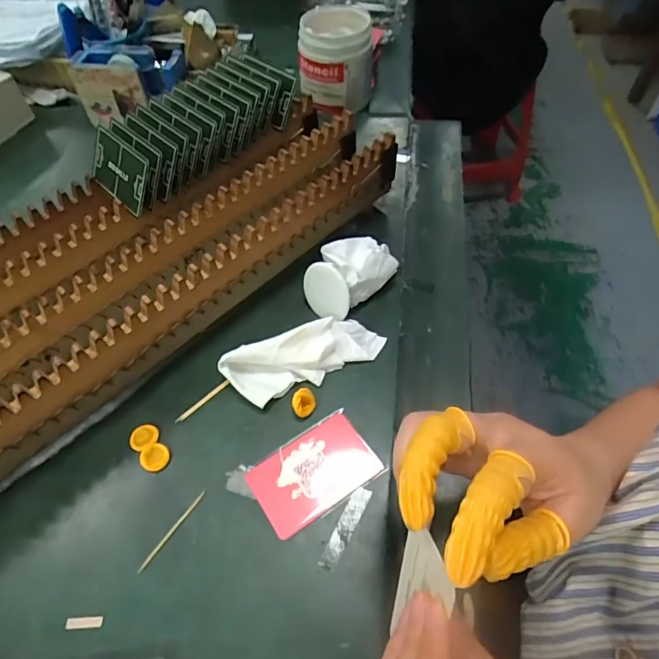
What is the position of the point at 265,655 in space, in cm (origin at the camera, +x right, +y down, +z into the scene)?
(-3.8, 19.2, 27.4)

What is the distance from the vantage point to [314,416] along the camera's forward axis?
1.177 feet

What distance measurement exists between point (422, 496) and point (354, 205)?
1.005ft

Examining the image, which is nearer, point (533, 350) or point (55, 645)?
point (55, 645)

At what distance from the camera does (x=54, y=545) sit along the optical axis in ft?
1.03

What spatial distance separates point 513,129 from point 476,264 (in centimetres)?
41.1

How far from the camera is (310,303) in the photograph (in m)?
0.41

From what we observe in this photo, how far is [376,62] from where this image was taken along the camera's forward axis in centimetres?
67.7

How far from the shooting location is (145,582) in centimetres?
29.7

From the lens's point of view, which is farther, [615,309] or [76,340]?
[615,309]

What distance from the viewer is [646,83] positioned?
6.366 feet

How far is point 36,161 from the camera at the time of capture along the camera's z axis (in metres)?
0.57

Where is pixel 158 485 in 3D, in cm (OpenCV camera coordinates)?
(-12.4, 11.3, 33.3)

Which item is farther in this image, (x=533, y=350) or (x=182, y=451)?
(x=533, y=350)

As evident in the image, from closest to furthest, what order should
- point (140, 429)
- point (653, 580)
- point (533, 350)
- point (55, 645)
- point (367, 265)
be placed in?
point (653, 580)
point (55, 645)
point (140, 429)
point (367, 265)
point (533, 350)

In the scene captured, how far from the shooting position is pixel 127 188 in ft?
1.28

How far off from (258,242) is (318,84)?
321 mm

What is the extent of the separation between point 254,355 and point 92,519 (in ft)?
0.53

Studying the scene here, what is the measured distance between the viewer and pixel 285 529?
314mm

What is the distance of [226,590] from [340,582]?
0.237 feet

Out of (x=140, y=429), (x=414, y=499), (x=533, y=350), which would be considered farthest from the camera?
(x=533, y=350)

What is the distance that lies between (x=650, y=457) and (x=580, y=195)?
1631 mm

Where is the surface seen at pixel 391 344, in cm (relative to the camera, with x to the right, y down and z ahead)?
(5.3, 1.3, 40.1)
